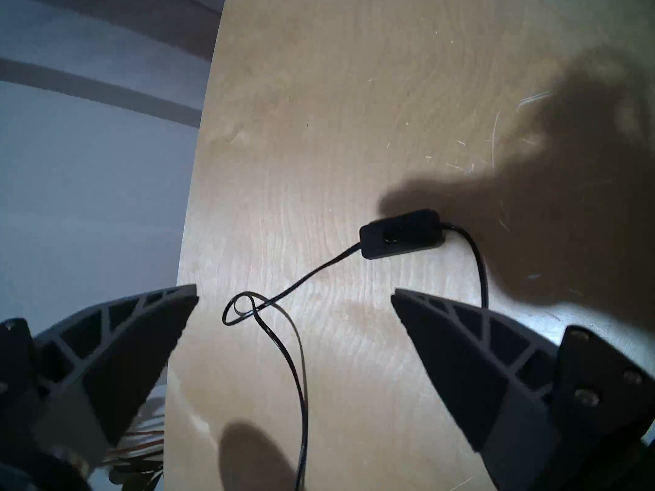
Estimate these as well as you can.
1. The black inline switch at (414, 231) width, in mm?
26 mm.
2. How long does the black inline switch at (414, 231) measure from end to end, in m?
0.059 m.
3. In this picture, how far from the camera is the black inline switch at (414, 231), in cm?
19.7 cm.
